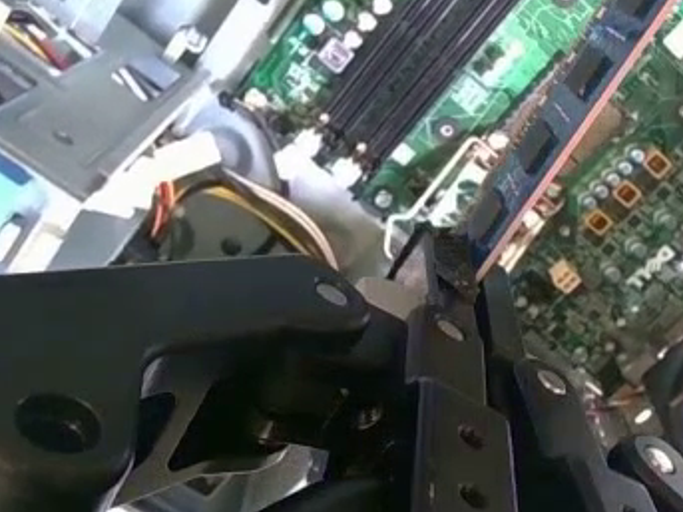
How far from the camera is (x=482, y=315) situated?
0.138 metres

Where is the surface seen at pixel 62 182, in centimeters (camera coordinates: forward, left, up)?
(22.7, 7.6, 2.0)

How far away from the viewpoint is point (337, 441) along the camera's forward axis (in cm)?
11.2

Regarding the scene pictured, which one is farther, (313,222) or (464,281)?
(313,222)

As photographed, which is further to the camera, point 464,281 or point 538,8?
point 538,8

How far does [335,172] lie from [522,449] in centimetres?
26.2

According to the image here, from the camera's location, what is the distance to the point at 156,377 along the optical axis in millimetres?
88

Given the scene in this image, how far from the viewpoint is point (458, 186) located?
1.192 feet

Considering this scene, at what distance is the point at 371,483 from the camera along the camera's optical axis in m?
0.087

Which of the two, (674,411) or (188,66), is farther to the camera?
(188,66)

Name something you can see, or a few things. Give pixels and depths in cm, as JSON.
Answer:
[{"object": "ram", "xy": [616, 48], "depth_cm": 15.0}]

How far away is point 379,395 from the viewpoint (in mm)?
110

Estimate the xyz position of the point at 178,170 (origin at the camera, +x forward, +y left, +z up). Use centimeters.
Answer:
(34.4, 6.8, 3.5)

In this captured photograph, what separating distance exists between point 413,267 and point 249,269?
4.7cm

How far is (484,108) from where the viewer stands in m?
0.350

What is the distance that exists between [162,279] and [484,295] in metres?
0.065

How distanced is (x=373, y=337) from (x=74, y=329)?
0.156 ft

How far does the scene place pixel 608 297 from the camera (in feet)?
1.258
